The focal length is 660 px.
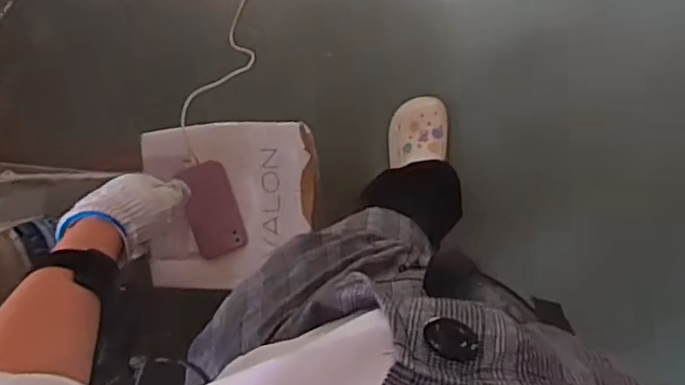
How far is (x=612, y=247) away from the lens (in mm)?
1549

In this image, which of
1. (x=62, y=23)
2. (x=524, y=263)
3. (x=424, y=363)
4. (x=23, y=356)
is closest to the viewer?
(x=424, y=363)

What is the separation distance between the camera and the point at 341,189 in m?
1.506

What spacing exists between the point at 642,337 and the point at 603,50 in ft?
2.199

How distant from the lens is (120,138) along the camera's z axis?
1432 mm

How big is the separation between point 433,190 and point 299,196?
26.8cm

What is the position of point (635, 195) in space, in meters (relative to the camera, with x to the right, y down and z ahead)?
(0.680, 0.007, 1.500)

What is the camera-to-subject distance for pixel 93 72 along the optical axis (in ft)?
4.551

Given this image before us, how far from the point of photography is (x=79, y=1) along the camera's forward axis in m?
1.334

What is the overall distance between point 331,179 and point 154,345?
546 millimetres

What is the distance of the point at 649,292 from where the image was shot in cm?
149.8

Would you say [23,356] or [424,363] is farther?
[23,356]

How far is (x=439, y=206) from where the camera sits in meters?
1.209

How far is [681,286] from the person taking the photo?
1.443 metres

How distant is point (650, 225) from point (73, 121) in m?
1.292

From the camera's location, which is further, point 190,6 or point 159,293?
point 190,6

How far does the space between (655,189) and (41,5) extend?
136.0 centimetres

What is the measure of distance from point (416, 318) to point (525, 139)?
140.8 cm

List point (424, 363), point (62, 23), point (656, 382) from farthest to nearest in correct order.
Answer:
point (656, 382)
point (62, 23)
point (424, 363)

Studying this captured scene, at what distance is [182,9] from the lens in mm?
1415

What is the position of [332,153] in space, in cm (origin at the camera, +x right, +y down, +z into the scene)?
(-2.2, -9.0, 148.8)

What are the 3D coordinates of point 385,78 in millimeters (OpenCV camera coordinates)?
(97, -255, 1464)

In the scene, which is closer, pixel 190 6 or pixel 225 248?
pixel 225 248
